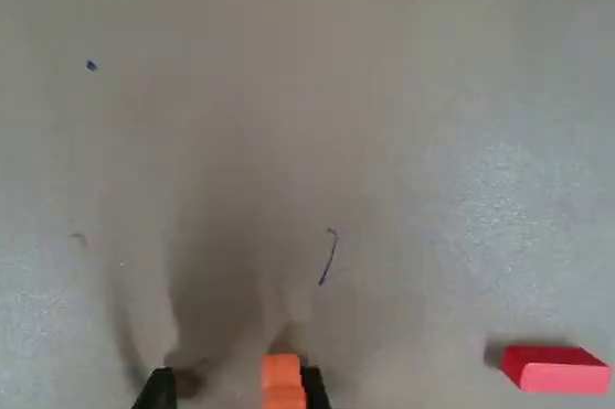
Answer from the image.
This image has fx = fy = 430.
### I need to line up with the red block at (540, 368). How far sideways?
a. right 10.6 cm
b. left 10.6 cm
a

